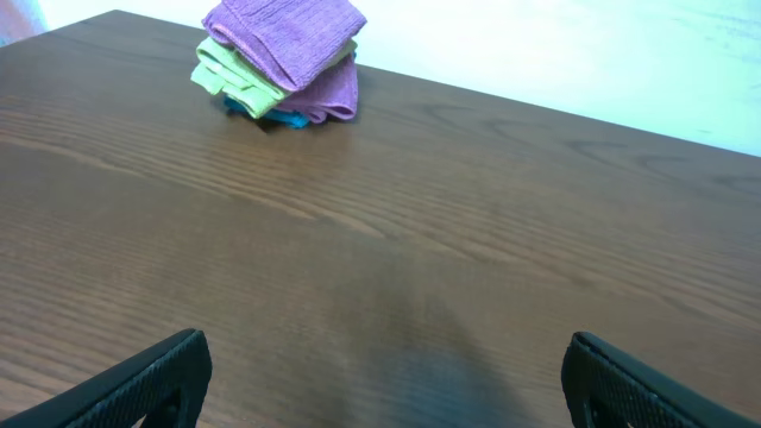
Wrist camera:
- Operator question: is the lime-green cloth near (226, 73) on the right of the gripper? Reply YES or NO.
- NO
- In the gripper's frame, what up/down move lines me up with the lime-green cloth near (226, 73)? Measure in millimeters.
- Up: 32 mm
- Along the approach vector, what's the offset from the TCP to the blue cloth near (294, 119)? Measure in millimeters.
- 356 mm
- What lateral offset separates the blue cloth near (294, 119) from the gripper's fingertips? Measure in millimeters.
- Left: 99 mm
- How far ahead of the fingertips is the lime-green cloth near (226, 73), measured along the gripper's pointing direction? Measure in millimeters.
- 324 mm
